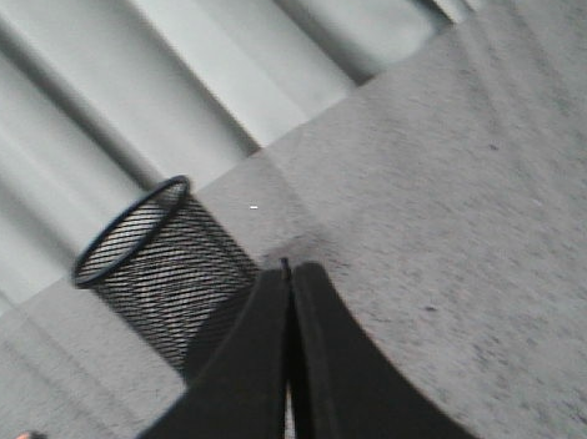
In the direction the fingers point, how far is the bucket at (x=157, y=265) ahead of the jaws (cm)? Leave out the unit.
19.0
How far must I translate sideways so my jaws align with the bucket at (x=157, y=265) (cm)? Leave out the unit. Positive means right.
-7.1
